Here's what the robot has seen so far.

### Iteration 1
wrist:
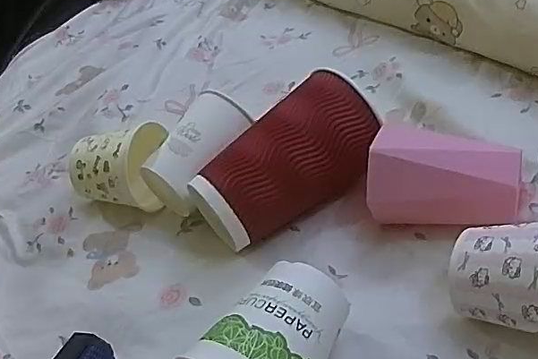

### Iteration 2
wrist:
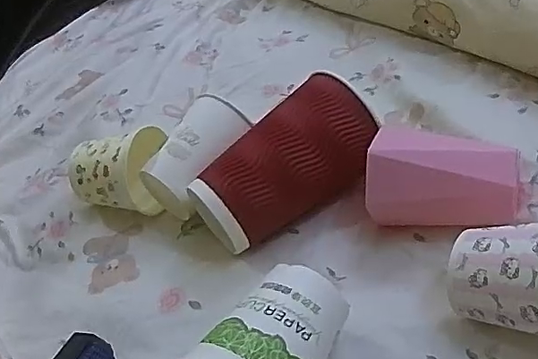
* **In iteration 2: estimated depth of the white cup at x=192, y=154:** 0.391 meters
